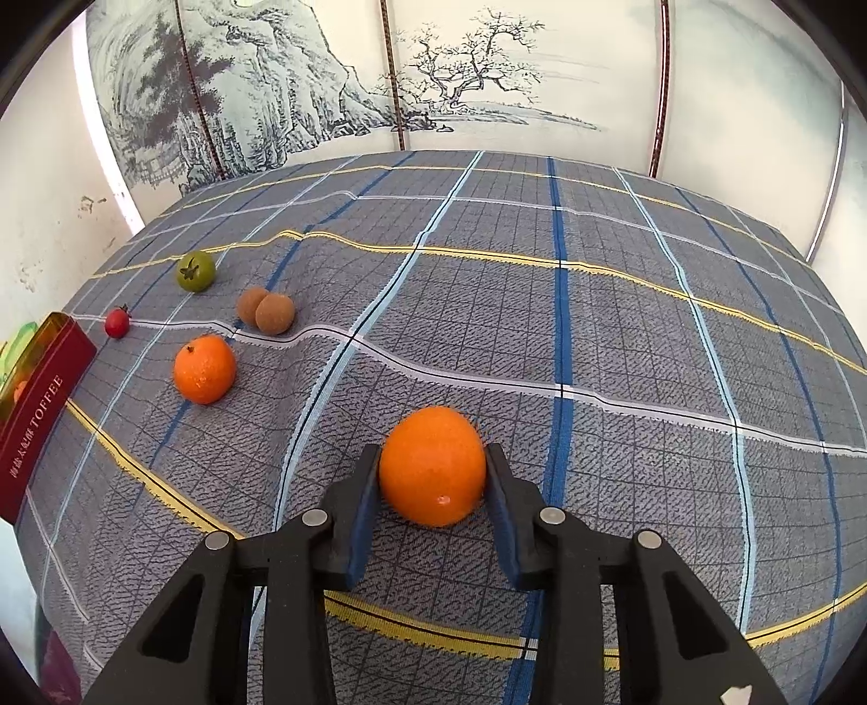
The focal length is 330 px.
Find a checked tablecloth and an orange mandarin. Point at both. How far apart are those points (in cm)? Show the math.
Checked tablecloth: pixel (595, 337), depth ≈ 16.6 cm
Orange mandarin: pixel (433, 466), depth ≈ 9.7 cm
Difference in the image plane ≈ 10.1 cm
Depth difference = 16.6 − 9.7 = 6.9 cm
Total distance = √(difference in the image plane² + depth difference²) = √(10.1² + 6.9²) = 12.2 cm
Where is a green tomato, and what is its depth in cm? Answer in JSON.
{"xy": [194, 270], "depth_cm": 22.1}
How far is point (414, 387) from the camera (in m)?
0.151
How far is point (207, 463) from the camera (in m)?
0.133
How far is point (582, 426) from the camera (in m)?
0.132
